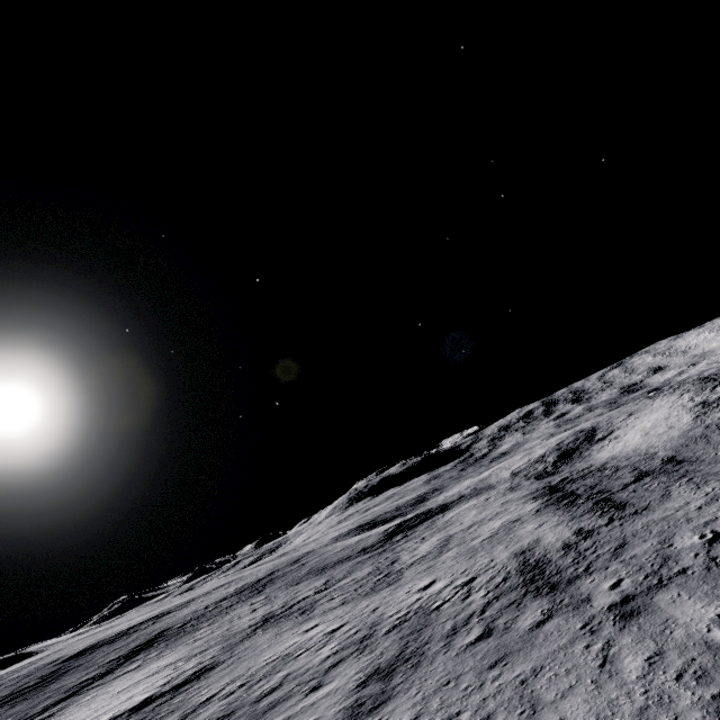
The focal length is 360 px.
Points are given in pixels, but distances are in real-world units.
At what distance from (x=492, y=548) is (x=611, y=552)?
8.31 m

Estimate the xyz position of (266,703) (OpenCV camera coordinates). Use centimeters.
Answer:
(-379, 1388, 1454)

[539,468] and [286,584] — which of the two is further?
[539,468]

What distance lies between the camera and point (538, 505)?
26.8 meters

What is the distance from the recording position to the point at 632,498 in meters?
20.1

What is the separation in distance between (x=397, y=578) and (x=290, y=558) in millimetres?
44007

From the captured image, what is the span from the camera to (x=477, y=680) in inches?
400

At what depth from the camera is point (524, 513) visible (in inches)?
1034

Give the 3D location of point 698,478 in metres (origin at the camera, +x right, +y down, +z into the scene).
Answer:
(18.02, 6.33, 19.19)

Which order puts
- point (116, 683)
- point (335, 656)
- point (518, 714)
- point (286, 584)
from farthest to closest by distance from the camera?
point (286, 584)
point (116, 683)
point (335, 656)
point (518, 714)

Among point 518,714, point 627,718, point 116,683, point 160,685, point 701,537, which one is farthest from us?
point 116,683

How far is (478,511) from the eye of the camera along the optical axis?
1344 inches

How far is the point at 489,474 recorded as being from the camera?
58.7m

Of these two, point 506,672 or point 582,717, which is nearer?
point 582,717

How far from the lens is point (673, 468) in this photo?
23.0 metres

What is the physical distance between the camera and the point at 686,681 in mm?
7180

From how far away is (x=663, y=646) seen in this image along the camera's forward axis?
331 inches

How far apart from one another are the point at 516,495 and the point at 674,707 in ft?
96.1

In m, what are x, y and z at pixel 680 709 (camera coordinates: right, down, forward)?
(5.90, 6.44, 6.63)

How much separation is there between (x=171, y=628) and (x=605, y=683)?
4786cm

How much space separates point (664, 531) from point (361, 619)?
1509 centimetres

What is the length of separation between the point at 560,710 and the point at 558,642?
284cm
